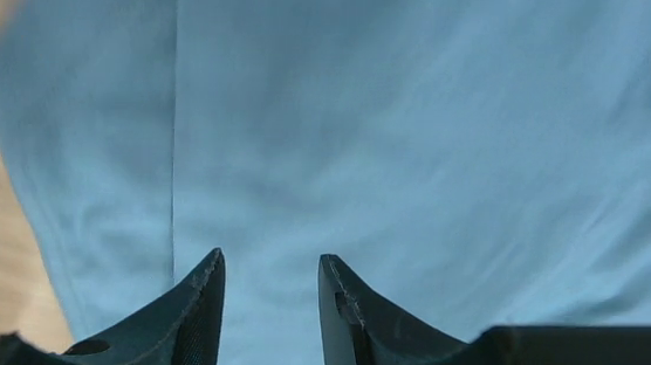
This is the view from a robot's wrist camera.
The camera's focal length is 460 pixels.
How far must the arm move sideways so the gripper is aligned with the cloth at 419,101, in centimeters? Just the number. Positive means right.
+5.3

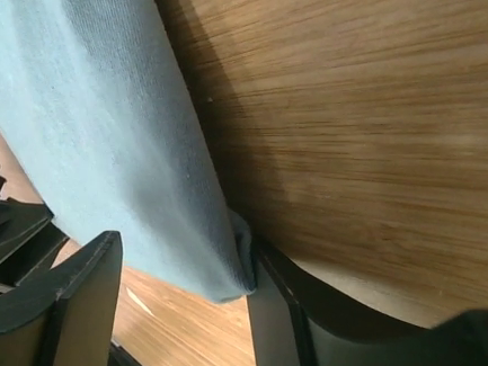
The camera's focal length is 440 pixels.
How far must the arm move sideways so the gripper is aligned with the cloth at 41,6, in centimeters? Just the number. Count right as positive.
-4.3

